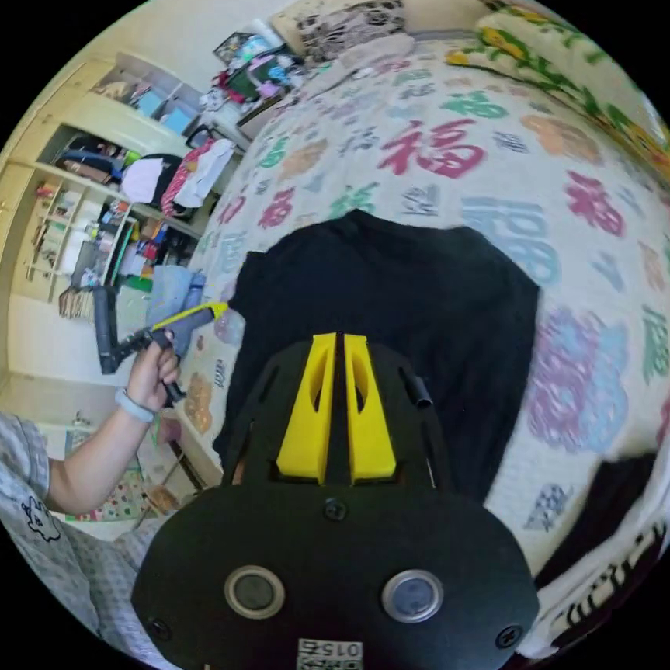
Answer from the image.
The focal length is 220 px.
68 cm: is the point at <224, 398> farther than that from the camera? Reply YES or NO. NO
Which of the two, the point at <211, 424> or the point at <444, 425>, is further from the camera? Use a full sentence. Of the pair the point at <211, 424> and the point at <444, 425>, the one farther out is the point at <211, 424>.
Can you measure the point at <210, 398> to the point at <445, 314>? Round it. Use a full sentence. Taking depth into account, the point at <210, 398> and the point at <445, 314> are 50 cm apart.
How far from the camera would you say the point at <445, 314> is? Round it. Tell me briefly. The scene depth at the point at <445, 314> is 21 cm.
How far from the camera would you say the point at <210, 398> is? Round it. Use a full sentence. In camera coordinates, the point at <210, 398> has a depth of 45 cm.
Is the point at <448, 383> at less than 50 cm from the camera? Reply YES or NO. YES
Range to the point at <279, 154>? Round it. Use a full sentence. Looking through the camera, the point at <279, 154> is about 51 cm away.
